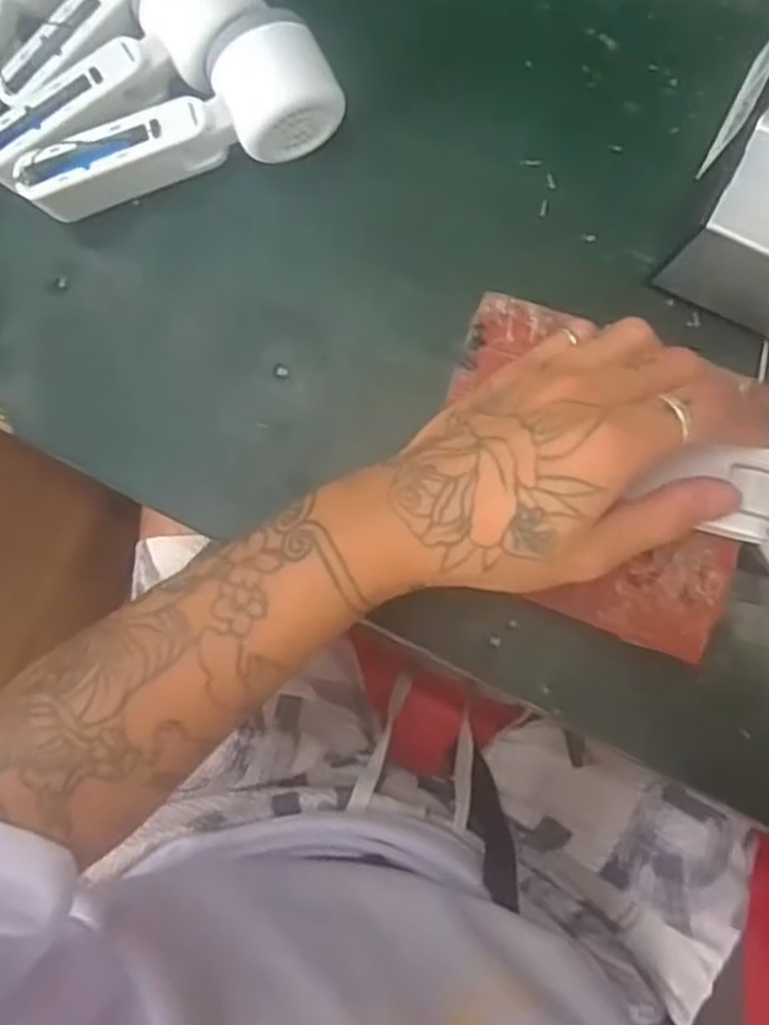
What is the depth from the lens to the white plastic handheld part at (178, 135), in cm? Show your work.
Edge pixels: (48, 216), (326, 57)
Physical size across the line of sight ≈ 16.4 cm
Size in the image = √((326 - 48)² + (216 - 57)²) = 320 px
Focal length ≈ 760 px
Distance = focal length × physical size / size in the image = 760 × 16.4 / 320 = 38.9 cm
